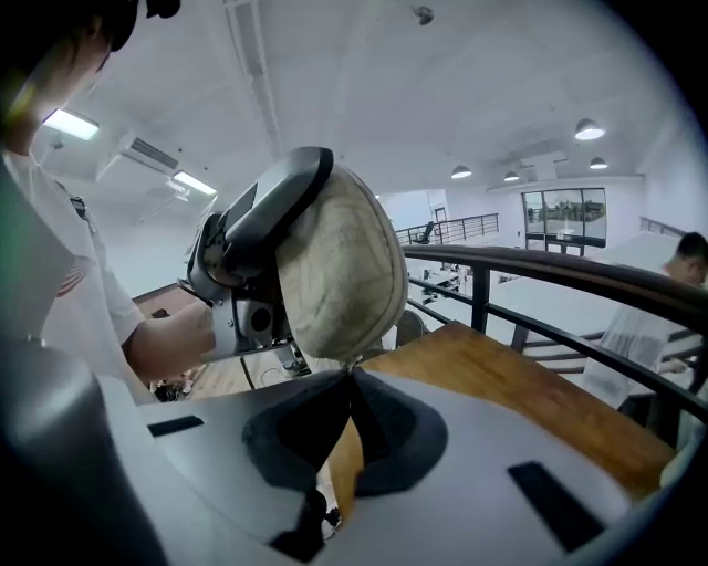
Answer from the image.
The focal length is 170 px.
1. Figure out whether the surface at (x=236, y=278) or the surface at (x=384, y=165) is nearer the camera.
The surface at (x=236, y=278).
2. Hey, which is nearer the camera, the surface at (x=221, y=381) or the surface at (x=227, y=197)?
The surface at (x=221, y=381).
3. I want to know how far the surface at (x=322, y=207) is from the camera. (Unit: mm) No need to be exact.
89 mm.
